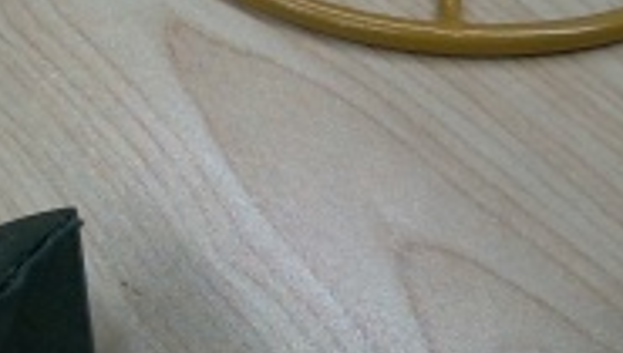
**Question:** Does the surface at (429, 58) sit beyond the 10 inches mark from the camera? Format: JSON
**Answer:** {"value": false}

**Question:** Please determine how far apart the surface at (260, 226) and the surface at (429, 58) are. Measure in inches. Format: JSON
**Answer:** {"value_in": 1.7}

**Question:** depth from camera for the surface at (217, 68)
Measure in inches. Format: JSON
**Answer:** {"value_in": 5.2}

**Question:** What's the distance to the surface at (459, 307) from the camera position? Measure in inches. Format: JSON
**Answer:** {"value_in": 4.2}

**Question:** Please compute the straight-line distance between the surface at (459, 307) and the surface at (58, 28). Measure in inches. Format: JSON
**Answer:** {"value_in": 3.5}

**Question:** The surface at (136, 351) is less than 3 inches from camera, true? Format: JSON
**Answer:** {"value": false}

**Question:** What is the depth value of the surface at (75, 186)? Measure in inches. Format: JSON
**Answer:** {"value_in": 4.7}

